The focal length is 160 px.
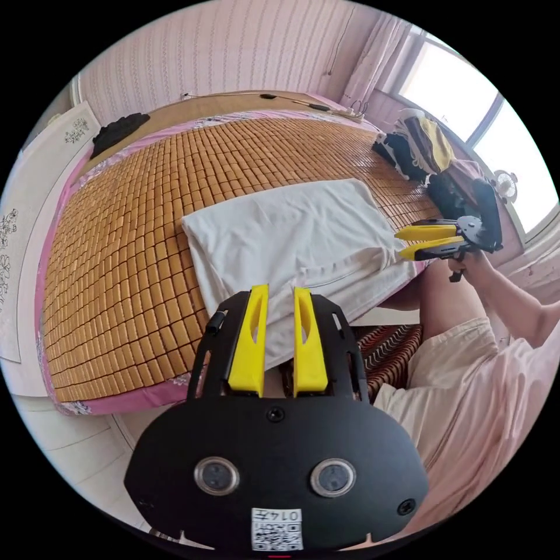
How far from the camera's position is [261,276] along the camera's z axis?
0.288 metres

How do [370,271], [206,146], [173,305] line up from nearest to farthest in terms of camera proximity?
[173,305] < [370,271] < [206,146]

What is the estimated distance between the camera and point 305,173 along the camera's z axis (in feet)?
1.454

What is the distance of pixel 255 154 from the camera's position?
43.8 cm

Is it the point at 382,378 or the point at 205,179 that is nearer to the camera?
the point at 382,378

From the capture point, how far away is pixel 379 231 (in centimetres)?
37.5

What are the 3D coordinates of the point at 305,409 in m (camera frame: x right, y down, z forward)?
(0.008, 0.043, 0.047)

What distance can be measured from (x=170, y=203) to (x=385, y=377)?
65.2 cm

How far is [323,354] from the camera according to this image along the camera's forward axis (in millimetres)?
72

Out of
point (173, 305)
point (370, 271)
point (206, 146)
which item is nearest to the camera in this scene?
point (173, 305)

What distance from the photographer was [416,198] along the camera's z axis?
532 millimetres

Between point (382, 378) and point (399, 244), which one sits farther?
point (399, 244)

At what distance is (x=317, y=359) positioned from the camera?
0.071 meters

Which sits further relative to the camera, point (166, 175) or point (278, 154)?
point (278, 154)

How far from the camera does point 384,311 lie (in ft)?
2.961

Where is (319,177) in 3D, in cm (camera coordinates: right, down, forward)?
(11.5, -33.6, 44.3)

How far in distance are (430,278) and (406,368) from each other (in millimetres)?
304

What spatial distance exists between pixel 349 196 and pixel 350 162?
274 millimetres

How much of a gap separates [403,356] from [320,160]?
662 millimetres

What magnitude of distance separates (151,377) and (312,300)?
0.322 metres

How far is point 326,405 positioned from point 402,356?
386 mm

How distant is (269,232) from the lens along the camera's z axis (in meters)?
0.323

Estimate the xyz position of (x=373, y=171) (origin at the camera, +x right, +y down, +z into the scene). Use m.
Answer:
(0.373, -0.472, 0.524)
